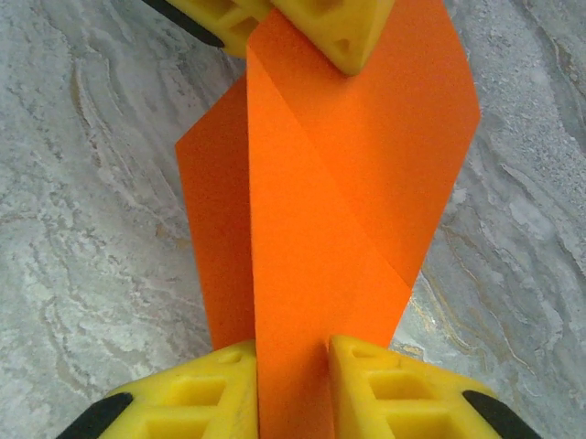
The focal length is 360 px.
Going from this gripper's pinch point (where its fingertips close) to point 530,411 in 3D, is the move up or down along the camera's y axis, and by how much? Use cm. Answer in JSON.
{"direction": "down", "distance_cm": 3.3}

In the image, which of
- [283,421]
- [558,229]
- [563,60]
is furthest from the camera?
[563,60]

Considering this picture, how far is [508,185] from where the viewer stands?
16.2cm

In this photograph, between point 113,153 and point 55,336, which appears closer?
point 55,336

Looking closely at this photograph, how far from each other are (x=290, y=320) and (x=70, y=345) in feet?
0.202

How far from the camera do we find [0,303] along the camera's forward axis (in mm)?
95

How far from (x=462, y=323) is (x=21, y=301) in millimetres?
141

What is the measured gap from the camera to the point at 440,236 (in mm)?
141

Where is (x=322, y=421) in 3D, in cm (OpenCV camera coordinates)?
(0.7, 5.1, 9.1)

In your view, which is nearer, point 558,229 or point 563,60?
point 558,229

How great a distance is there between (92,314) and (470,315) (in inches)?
5.00

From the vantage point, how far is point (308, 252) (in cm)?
8.9

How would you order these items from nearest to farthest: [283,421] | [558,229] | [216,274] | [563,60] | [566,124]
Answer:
1. [283,421]
2. [216,274]
3. [558,229]
4. [566,124]
5. [563,60]

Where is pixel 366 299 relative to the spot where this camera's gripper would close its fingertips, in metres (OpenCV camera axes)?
(0.021, -0.011, 0.015)

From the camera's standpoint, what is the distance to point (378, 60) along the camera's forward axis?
111 mm

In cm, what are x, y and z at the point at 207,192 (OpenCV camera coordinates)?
(-2.8, -0.9, 11.6)

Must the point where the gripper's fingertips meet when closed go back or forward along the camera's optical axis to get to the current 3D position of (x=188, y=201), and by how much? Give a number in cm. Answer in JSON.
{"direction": "forward", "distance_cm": 2.4}

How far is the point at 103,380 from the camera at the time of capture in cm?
9.5

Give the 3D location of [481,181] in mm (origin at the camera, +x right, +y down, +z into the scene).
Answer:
(83, -17, 158)

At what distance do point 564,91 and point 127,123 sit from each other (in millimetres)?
226

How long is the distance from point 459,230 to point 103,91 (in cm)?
14.4

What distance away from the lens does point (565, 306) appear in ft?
0.481

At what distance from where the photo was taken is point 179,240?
0.113m

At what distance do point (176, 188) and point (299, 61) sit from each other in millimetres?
58

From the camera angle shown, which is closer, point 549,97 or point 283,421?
point 283,421

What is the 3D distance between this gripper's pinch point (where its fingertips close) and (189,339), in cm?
3.3

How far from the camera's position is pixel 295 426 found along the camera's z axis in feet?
0.275
